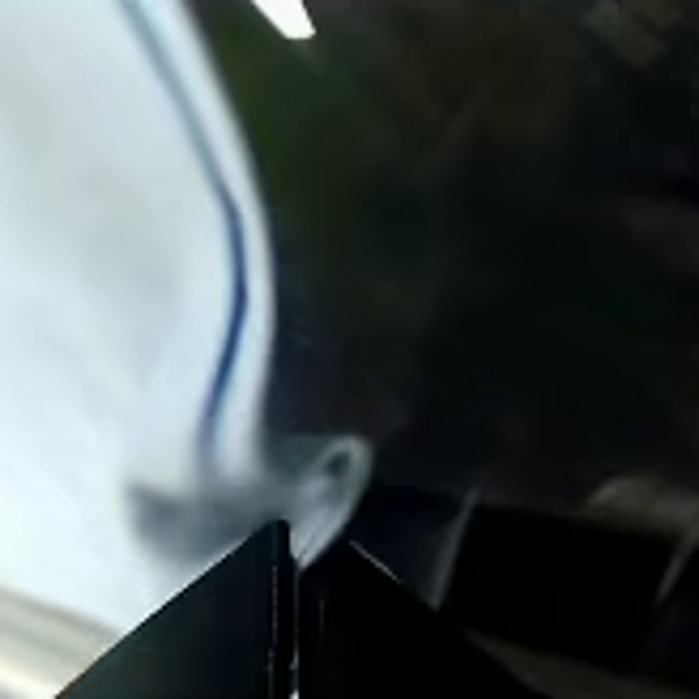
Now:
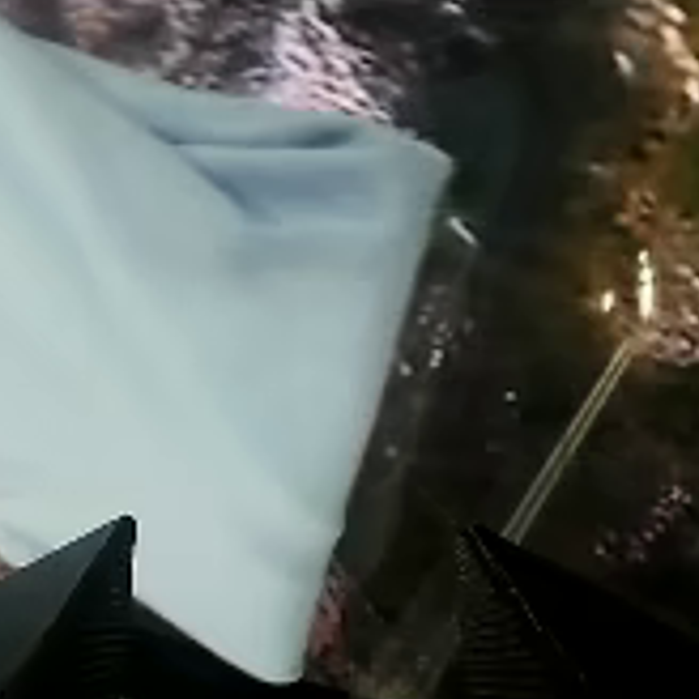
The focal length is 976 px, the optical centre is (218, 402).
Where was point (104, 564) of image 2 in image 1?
on the gripper
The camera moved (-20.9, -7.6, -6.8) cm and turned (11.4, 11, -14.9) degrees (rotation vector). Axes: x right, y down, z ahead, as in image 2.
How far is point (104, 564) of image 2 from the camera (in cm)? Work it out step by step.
In image 1: it moves with the camera, so can't triangulate
Depth by eye ≈ 15.0 cm
